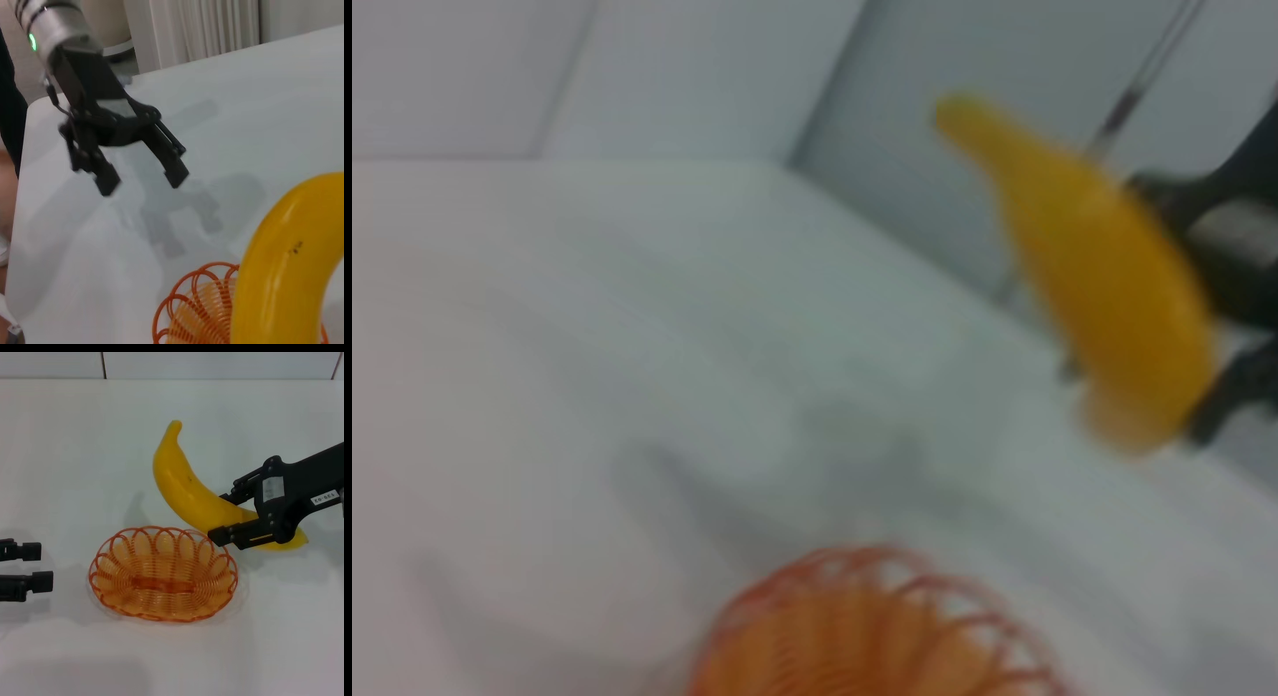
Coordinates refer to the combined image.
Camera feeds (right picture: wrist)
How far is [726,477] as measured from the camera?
48.6cm

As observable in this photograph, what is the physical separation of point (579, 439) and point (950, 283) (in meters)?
0.548

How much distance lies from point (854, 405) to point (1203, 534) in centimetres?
26.1

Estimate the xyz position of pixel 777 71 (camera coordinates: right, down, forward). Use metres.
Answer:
(-0.032, -0.235, 0.907)

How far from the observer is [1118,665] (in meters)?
0.511

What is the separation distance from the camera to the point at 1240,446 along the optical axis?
0.878 metres

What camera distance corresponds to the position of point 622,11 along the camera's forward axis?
69.4cm

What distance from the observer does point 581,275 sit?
0.598 m

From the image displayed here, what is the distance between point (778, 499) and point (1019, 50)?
0.565 m

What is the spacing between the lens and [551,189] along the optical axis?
688 millimetres

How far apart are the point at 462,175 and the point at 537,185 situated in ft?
0.179

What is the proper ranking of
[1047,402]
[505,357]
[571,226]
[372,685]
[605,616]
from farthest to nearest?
[1047,402] → [571,226] → [505,357] → [605,616] → [372,685]

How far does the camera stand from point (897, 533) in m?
0.517

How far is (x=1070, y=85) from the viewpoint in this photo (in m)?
0.900

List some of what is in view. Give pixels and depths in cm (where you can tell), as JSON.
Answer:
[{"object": "basket", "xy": [868, 658], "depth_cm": 38.4}, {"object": "banana", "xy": [1088, 261]}]

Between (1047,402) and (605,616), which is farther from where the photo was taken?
(1047,402)

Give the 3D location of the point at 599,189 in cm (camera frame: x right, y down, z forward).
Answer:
(-14.7, -10.8, 72.9)
